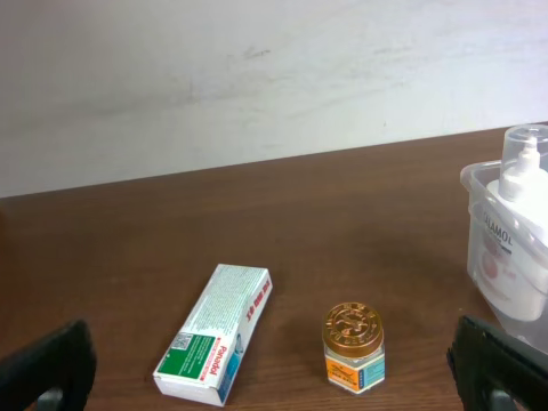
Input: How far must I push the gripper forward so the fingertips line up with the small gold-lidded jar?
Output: Approximately 0.113 meters.
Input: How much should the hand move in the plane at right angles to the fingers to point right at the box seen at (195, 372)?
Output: Jog 0.055 meters to the left and 0.140 meters down.
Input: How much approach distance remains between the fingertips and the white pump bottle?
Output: Still 0.133 meters.
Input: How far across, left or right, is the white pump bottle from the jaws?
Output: 0.163 meters to the right, approximately.
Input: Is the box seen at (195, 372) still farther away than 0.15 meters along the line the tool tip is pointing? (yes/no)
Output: No.
